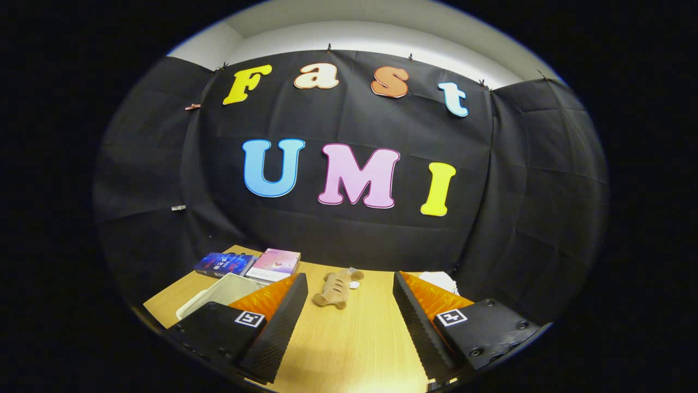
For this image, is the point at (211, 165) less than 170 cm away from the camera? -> yes
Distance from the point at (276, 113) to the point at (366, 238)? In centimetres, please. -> 86 cm
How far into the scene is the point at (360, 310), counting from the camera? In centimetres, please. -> 52 cm
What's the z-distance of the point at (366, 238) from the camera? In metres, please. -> 0.86 m
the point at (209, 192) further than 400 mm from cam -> yes
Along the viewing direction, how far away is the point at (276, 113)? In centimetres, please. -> 74 cm
